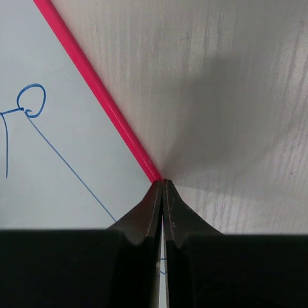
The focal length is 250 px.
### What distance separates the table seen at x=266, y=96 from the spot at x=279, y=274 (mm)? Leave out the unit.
102

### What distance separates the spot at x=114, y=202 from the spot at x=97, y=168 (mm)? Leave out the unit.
26

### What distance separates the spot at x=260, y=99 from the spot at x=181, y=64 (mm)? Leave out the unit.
41

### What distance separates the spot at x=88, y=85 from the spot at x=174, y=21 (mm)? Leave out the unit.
58

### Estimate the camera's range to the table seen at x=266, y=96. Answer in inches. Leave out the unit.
4.5

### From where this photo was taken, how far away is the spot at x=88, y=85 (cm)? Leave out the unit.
14.3

